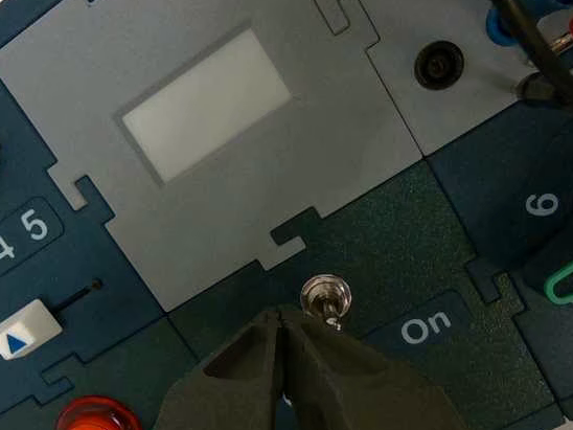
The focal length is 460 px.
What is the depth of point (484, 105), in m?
0.135
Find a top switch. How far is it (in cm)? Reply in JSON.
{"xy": [326, 296], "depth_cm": 15.1}
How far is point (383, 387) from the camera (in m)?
0.082
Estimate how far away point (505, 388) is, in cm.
15.7
